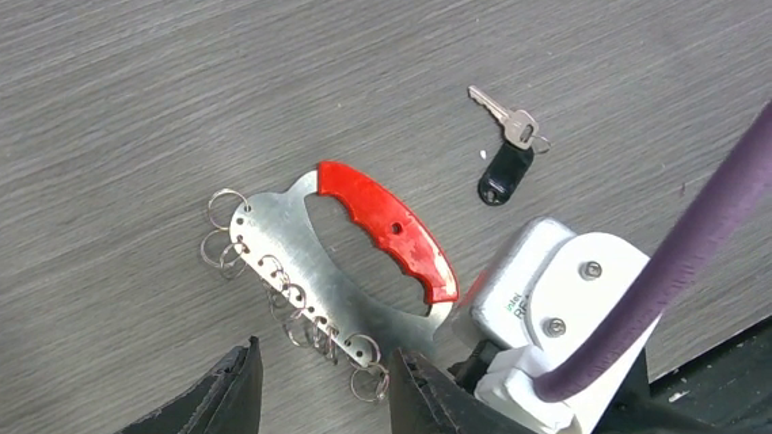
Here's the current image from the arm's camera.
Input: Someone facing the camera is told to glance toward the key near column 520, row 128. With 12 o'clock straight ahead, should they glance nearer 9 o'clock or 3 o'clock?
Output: 9 o'clock
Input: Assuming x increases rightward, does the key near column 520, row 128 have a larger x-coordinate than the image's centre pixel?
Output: yes
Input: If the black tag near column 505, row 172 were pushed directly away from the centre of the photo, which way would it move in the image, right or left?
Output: right
